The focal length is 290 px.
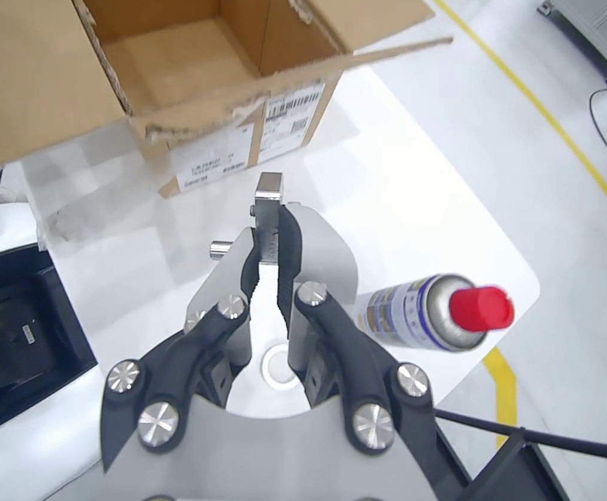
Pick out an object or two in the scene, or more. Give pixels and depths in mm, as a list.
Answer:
- can (430, 314): 236 mm

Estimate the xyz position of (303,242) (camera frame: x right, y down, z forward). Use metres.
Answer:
(-0.001, -0.003, 0.106)

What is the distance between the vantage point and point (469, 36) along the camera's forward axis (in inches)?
70.98

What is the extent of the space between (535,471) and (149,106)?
3.323ft

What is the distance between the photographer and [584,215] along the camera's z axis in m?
1.559

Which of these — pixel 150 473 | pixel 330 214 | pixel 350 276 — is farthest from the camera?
pixel 330 214

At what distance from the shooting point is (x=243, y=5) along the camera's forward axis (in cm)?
37.7

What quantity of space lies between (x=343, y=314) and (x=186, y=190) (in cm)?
34.1

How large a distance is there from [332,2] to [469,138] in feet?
4.910

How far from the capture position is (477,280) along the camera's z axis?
1.476 feet

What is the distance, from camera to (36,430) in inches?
17.24

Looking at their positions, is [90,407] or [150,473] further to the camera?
[90,407]

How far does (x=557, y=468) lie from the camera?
3.481 ft

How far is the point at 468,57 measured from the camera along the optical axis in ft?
5.657

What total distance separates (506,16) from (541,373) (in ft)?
8.250

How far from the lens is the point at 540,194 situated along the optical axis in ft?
4.940

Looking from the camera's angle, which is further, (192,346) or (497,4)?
(497,4)

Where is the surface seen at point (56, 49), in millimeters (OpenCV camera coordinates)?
(-215, -175, 206)
